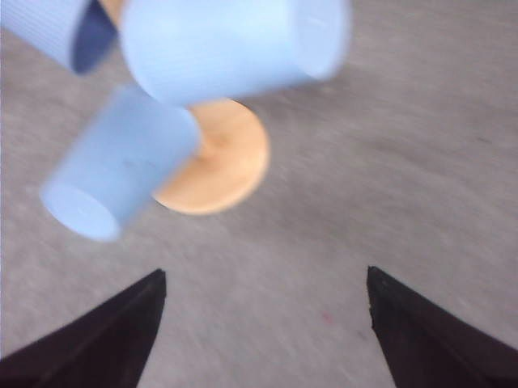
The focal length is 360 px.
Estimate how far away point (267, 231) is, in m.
0.394
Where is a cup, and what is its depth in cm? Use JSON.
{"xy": [141, 139], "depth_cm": 26.0}
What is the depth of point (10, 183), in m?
0.440
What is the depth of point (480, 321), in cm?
34.8
